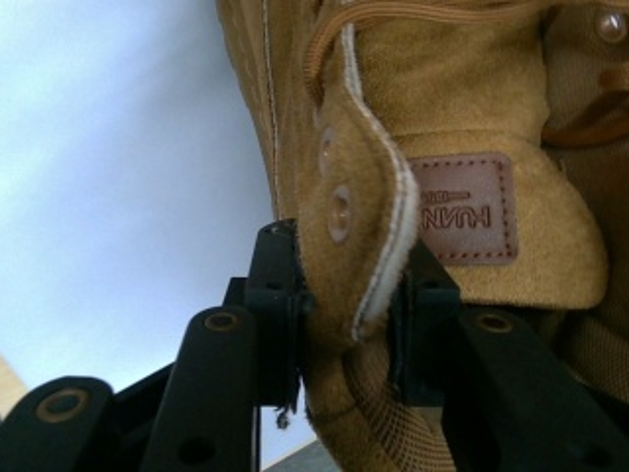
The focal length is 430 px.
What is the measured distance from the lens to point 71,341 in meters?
0.21

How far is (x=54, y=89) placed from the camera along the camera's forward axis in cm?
19.2

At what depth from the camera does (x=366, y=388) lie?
8.0 centimetres

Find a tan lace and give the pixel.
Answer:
(398, 8)

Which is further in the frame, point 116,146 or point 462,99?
point 116,146

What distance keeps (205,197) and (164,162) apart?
2.6 centimetres

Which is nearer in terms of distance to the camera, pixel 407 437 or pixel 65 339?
pixel 407 437

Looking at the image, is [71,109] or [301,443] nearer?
[71,109]

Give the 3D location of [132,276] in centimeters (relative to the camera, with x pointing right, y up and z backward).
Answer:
(-9.3, -2.1, -21.3)

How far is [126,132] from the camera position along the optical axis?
200mm

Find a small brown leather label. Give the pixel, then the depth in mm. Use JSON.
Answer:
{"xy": [464, 209], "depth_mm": 95}

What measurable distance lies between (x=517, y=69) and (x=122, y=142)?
17.1 centimetres

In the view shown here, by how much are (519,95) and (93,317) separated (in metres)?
0.21

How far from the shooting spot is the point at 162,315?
21.8cm

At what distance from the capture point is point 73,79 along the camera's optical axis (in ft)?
0.63

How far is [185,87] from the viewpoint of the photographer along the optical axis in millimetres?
200

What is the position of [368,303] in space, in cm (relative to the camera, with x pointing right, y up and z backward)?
(0.9, -1.1, -7.2)

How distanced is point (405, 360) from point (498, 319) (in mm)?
18

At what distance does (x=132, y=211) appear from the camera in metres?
0.21
